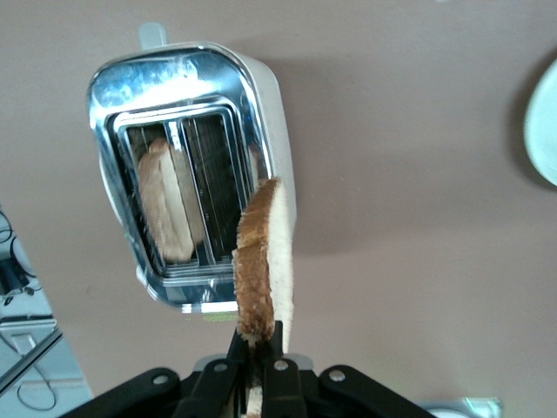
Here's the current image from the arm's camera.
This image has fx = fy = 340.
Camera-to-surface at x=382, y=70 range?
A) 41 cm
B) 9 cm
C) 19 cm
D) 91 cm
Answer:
A)
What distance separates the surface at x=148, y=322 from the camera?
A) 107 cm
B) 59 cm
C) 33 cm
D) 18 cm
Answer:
B)
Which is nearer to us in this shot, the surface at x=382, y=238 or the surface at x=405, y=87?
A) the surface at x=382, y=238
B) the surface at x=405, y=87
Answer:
B)
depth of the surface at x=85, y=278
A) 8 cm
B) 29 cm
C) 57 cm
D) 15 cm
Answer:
C)
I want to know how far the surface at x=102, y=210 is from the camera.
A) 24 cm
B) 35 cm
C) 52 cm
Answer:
C)
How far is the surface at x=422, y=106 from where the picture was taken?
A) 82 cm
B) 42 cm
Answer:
B)
